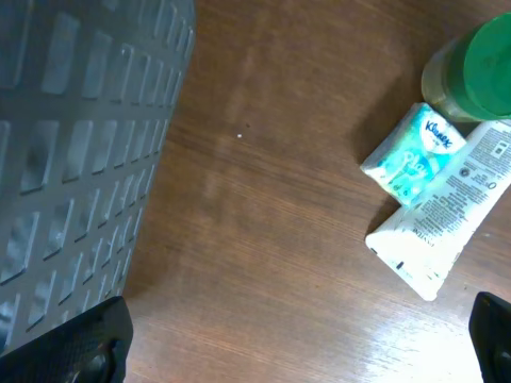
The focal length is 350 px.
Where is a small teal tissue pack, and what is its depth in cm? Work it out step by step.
Pixel: (421, 157)
Endpoints: (383, 188), (444, 118)
Apparent size = √((444 - 383)² + (188 - 118)²) = 93 px
True size ≈ 7.4 cm
Depth = focal length × true size / apparent size = 350 × 7.4 / 93 = 27.8 cm
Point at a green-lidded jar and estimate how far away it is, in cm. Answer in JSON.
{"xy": [504, 59], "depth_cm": 21.6}
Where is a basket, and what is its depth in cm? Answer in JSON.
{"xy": [58, 160], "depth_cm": 13.1}
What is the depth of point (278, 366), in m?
0.349
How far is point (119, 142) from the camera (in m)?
0.185
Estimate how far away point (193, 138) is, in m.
0.310
